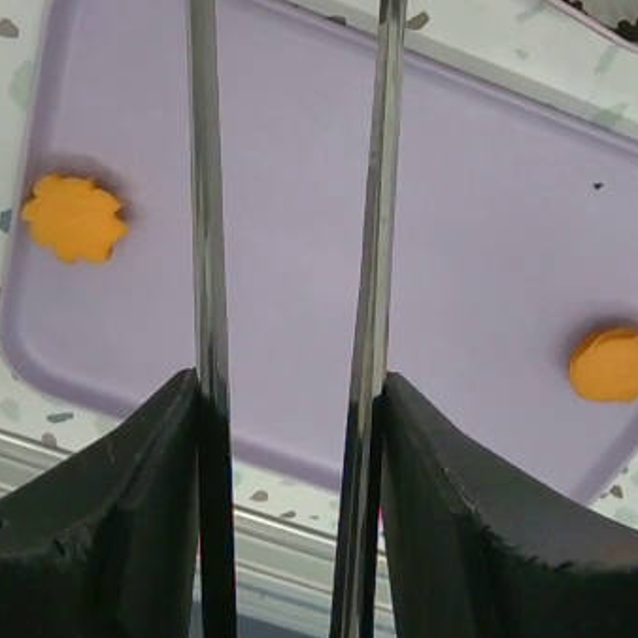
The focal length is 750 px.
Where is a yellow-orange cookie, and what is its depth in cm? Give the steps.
Pixel: (70, 212)
Opposite edges: (35, 191), (114, 246)
Size in pixels = sqrt((114 - 35)^2 + (246 - 191)^2) = 96 px
Real size: about 3.9 cm
Distance = focal length * real size / size in pixels = 750 * 3.9 / 96 = 30.5 cm
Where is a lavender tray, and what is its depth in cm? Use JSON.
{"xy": [544, 229], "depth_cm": 30.7}
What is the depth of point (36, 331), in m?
0.366
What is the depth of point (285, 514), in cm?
42.2
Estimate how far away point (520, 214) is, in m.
0.305
